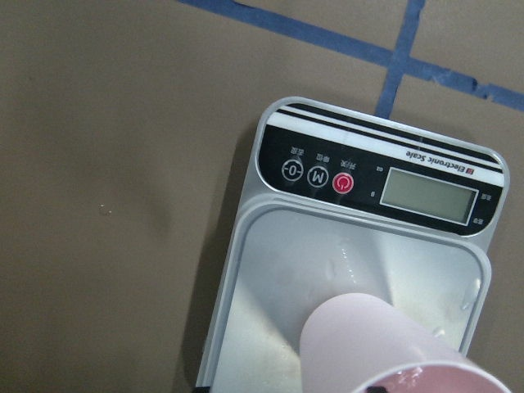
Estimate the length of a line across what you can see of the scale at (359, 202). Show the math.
Actual size ≈ 14.5 cm
Edges: (231, 240), (483, 301)
Size in the image = √((483 - 231)² + (301 - 240)²) = 259 px
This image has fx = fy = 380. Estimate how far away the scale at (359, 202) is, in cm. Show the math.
Distance = focal length · actual size / size in the image = 380 · 14.5 / 259 = 21.3 cm
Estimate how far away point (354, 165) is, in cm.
21.1
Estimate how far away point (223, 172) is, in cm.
22.7
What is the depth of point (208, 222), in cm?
23.2
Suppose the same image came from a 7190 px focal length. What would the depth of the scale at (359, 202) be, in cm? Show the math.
Distance = focal length · actual size / size in the image = 7190 · 14.5 / 259 = 402.5 cm
